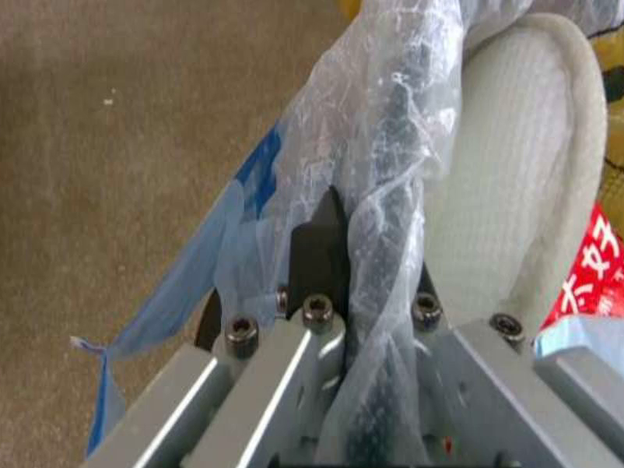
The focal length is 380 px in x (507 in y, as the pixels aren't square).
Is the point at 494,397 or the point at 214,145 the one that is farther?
the point at 214,145

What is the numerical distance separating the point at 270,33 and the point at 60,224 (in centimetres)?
44.4

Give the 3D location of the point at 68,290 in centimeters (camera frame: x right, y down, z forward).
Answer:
(-27.3, 4.7, 41.8)

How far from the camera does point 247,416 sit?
0.241 feet

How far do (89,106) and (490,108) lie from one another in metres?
0.561

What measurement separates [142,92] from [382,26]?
540mm

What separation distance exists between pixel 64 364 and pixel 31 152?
0.233 metres

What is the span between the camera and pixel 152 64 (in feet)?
1.979

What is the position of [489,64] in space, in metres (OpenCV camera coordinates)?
(0.074, -0.053, 0.155)

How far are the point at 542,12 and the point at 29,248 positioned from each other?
0.509 m

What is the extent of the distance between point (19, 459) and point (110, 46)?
46.5 cm

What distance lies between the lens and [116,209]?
0.475m

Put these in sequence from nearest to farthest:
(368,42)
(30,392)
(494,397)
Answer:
(494,397)
(368,42)
(30,392)

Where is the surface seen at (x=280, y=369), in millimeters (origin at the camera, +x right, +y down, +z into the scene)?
(-7, 22, 83)

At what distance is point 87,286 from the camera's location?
16.72 inches

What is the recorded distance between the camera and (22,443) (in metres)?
0.348

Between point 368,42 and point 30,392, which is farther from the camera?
point 30,392

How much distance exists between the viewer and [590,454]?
0.064 metres

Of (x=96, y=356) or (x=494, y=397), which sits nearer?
(x=494, y=397)

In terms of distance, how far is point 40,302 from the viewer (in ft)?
1.330

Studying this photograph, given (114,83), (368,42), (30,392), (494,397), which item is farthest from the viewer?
(114,83)

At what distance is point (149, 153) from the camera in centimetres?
52.6

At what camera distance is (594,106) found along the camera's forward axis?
13.5 centimetres
